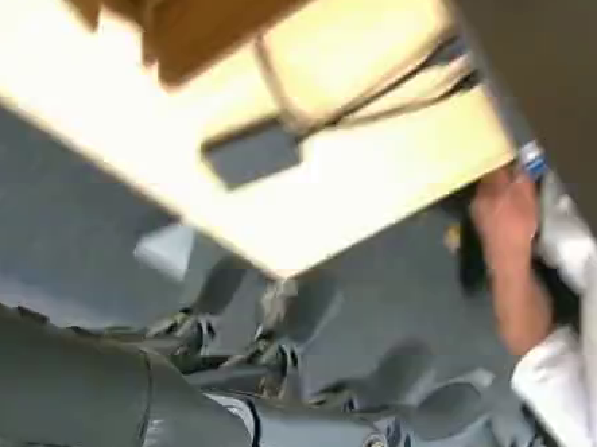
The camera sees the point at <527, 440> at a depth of 206.4 cm.
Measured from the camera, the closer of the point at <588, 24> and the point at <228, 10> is the point at <228, 10>.
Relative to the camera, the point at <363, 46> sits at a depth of 41.3 cm.
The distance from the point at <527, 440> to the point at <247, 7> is 220.5 cm.
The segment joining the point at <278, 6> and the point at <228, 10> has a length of 2.7 cm.
